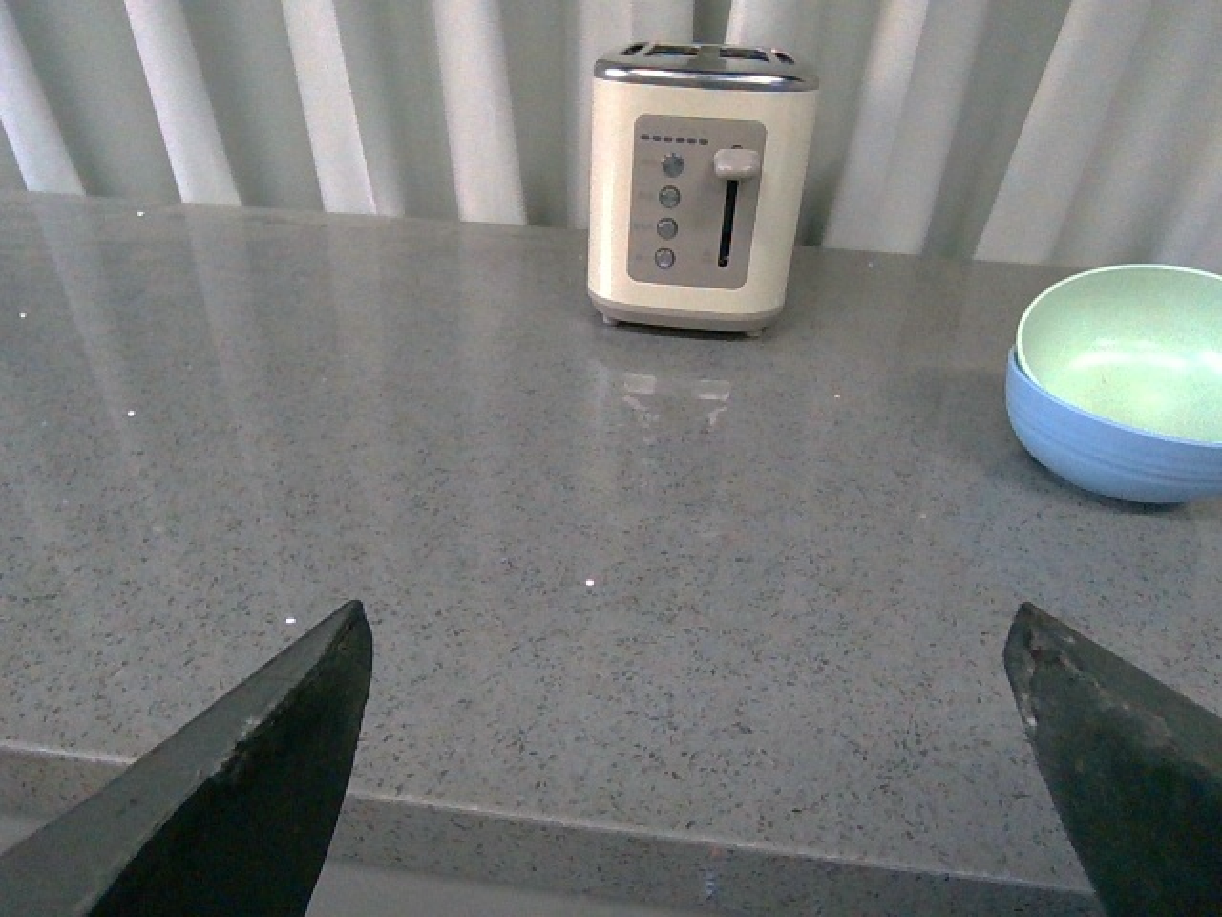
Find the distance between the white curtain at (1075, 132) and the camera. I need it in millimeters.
703 mm
